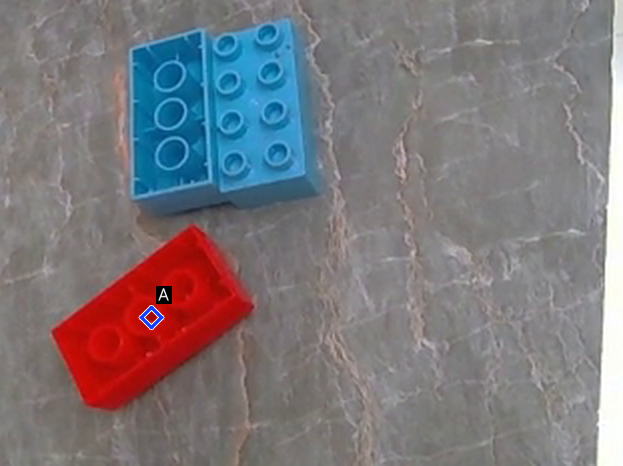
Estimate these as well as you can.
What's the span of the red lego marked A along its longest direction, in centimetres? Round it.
About 7 cm, I think.
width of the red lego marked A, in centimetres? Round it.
Looks like 4 cm.
